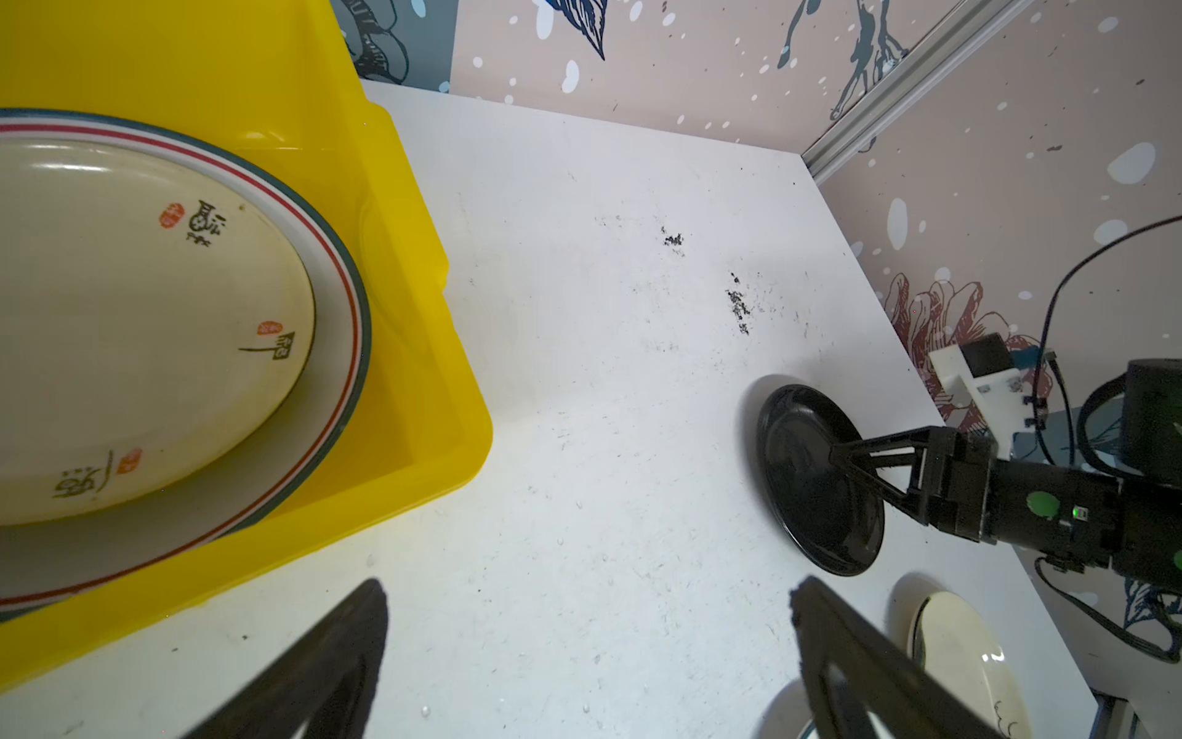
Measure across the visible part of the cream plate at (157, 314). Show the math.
Real size ≈ 14.7 cm
Edges: (157, 156), (157, 489)
Size in pixels = 489 - 156 = 333 px
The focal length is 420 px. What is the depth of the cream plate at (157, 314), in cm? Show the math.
Depth = focal length * real size / size in pixels = 420 * 14.7 / 333 = 18.5 cm
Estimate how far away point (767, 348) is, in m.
0.417
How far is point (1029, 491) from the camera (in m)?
0.279
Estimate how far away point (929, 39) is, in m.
0.511
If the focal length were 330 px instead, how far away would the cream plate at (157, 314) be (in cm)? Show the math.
Depth = focal length * real size / size in pixels = 330 * 14.7 / 333 = 14.6 cm
